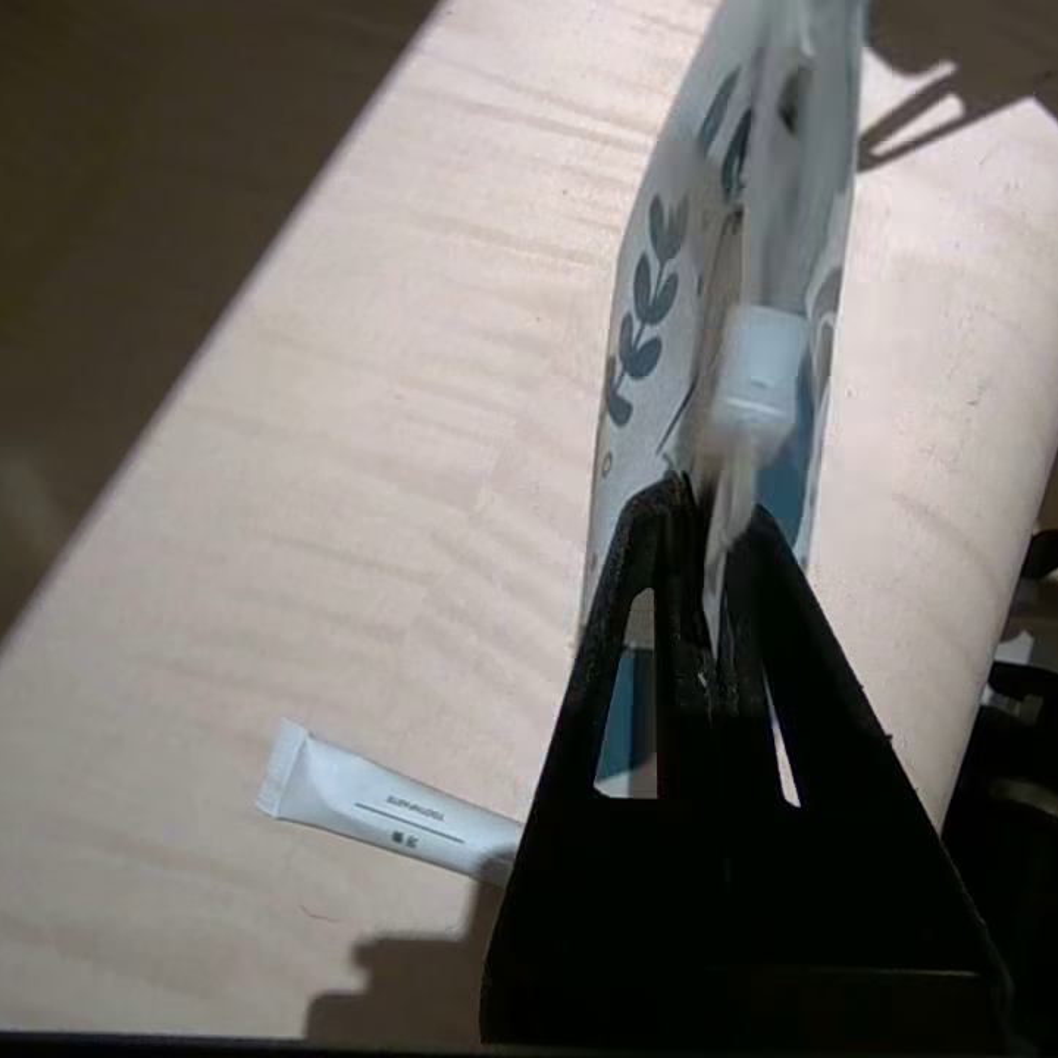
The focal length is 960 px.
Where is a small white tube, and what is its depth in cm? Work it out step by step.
Location: (388, 813)
Edges: (268, 763), (494, 863)
Apparent size = √((494 - 268)² + (863 - 763)²) = 247 px
Actual size ≈ 5.1 cm
Depth = focal length · actual size / apparent size = 960 · 5.1 / 247 = 19.8 cm
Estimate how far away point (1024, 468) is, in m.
0.244
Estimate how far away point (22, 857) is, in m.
0.190
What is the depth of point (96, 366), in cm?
22.8
